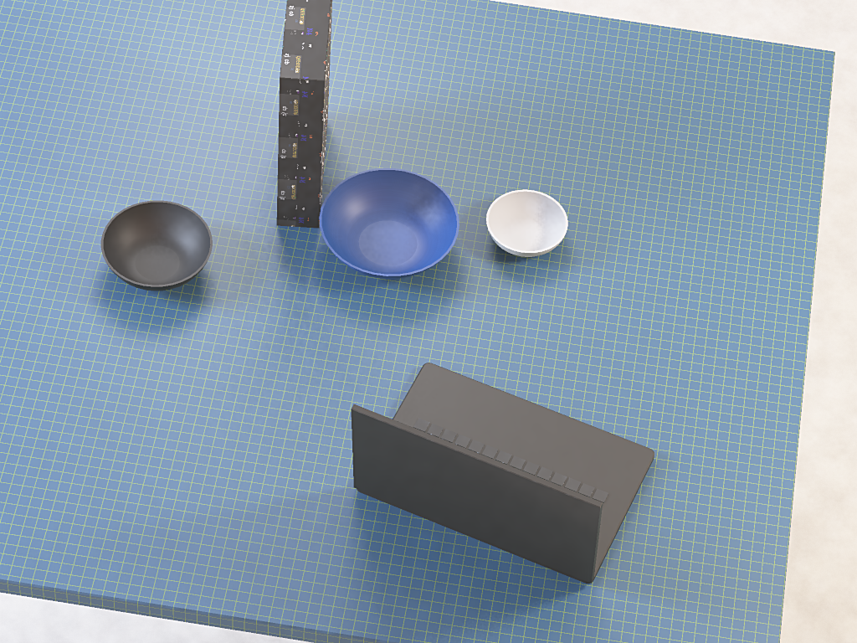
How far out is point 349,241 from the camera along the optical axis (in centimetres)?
396.6

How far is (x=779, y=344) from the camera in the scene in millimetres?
3906

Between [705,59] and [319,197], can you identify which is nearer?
[319,197]

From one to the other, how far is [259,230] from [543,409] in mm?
475

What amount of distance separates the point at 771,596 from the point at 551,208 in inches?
25.59

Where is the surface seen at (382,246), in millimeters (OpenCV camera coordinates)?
(-61, -100, 3967)

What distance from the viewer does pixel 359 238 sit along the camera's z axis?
3973mm

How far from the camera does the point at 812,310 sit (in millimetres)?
4750

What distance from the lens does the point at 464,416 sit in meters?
3.793

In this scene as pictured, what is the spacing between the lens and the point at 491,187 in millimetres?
4045

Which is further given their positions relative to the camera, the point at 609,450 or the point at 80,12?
the point at 80,12

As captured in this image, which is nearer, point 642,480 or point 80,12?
point 642,480

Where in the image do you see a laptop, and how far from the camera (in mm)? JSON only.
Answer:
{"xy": [492, 486], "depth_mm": 3555}

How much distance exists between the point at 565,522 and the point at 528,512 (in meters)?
0.049

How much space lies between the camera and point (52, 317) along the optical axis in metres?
3.869

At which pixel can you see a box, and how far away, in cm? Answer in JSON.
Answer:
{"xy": [303, 111], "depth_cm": 379.9}

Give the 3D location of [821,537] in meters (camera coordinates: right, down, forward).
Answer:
(0.595, 0.327, 4.482)

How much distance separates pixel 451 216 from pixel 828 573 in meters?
0.910

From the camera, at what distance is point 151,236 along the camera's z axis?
3.951 metres
